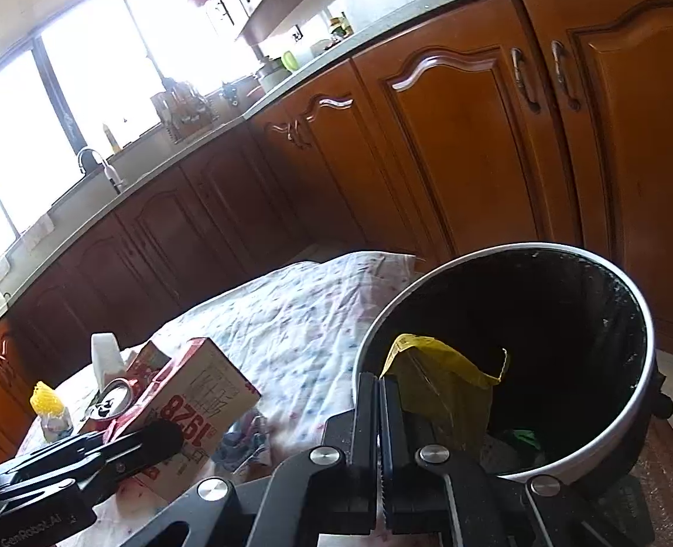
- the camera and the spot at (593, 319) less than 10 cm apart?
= no
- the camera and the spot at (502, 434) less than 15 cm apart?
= no
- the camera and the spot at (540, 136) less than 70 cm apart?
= yes
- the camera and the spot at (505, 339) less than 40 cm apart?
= yes
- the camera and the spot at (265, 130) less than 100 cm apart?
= no
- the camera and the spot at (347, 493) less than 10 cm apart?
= yes
